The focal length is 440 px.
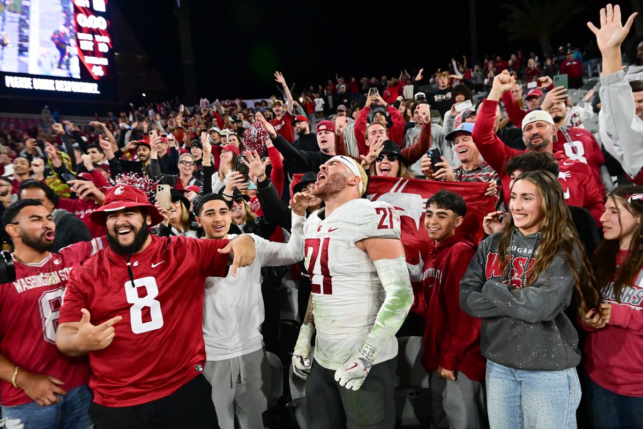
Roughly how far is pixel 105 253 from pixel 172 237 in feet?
1.53

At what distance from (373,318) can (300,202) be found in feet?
4.40

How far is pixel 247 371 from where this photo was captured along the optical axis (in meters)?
3.47

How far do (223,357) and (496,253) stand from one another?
216 centimetres

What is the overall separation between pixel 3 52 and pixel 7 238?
924 inches

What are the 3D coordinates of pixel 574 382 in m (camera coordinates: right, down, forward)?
(1.45, 0.96, 2.51)

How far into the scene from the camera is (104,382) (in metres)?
2.82

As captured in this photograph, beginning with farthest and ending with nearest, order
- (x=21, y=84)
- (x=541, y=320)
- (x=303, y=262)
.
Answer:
(x=21, y=84) → (x=303, y=262) → (x=541, y=320)

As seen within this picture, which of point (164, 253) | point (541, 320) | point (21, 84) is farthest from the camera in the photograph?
point (21, 84)

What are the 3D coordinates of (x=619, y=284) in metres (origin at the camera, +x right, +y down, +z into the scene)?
(1.83, 0.43, 2.69)

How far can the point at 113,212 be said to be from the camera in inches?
119

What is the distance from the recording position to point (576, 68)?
41.4 ft

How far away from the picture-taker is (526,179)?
2672mm

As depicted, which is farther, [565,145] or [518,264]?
[565,145]

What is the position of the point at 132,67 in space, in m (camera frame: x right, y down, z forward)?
(-13.49, -10.51, 31.28)

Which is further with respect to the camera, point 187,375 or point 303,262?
point 303,262

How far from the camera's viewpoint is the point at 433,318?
130 inches

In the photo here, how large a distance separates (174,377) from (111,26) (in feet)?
109

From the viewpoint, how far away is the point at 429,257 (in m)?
3.67

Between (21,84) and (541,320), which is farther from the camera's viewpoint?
(21,84)

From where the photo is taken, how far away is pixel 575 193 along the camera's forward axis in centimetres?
376

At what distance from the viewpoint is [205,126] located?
1602 centimetres

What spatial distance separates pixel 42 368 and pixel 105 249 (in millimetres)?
908
